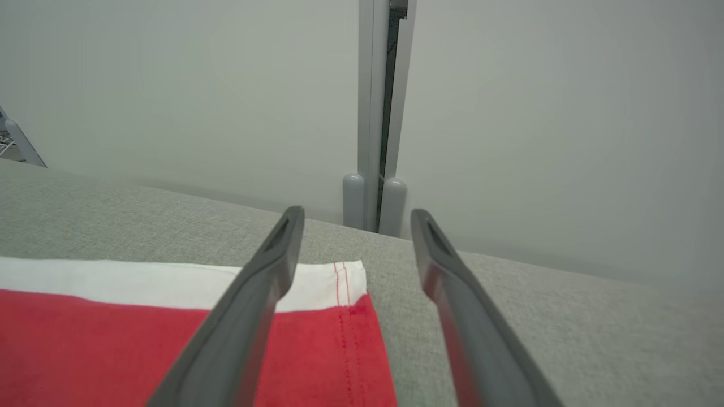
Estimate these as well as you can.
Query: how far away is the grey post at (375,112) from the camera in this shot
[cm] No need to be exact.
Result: In camera coordinates, the grey post at (375,112) has a depth of 40 centimetres.
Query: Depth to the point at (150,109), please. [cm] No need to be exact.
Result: The distance from the camera to the point at (150,109) is 49 centimetres.
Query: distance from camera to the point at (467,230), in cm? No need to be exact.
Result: The point at (467,230) is at a depth of 47 centimetres.
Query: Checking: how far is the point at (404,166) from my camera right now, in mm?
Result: The camera sees the point at (404,166) at a depth of 436 millimetres.
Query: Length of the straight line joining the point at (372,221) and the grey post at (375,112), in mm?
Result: Measured in 3D, the distance from the point at (372,221) to the grey post at (375,112) is 194 millimetres.
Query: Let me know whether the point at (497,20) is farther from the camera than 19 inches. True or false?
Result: false
